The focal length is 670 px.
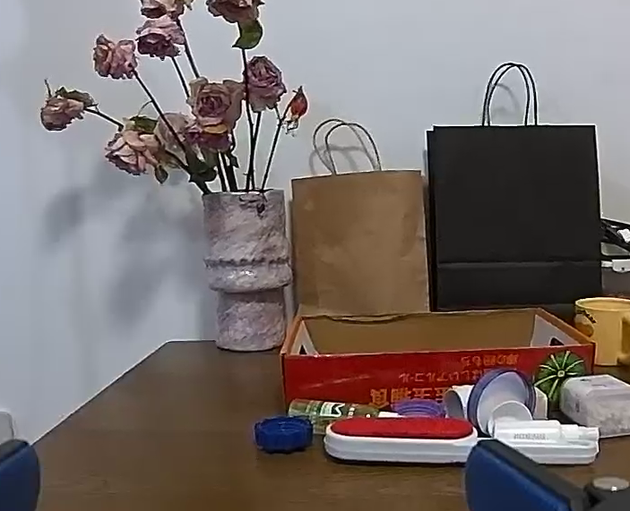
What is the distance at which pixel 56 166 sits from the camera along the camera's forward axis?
1.131 meters

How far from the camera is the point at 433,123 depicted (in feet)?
3.496

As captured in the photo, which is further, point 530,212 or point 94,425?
point 530,212

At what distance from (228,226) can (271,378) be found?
25.3cm

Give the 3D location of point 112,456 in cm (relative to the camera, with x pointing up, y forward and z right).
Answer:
(-18.9, 58.6, -18.8)

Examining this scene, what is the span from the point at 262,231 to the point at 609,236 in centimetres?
53.6

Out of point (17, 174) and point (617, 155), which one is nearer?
point (617, 155)

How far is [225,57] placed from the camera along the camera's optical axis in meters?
1.083

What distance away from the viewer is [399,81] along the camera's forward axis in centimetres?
106.5

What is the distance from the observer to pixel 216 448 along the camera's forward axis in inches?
23.94

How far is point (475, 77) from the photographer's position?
3.455 feet

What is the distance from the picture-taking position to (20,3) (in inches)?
43.67

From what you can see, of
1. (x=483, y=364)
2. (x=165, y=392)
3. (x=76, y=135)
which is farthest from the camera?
(x=76, y=135)

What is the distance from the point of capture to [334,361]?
67.9 centimetres

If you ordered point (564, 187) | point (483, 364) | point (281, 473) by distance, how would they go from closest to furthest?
point (281, 473) → point (483, 364) → point (564, 187)

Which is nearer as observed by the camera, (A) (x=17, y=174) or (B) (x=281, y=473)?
(B) (x=281, y=473)

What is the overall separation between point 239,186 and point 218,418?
50.6cm

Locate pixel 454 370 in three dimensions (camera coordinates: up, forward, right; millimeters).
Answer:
(-117, 673, 145)

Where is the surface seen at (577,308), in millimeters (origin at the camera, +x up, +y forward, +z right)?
(-69, 868, 362)

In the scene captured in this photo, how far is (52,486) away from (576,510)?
51.9cm

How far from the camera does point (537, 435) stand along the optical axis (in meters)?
0.548

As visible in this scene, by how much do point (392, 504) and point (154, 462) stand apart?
22.4 cm

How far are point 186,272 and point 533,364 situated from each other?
0.649m
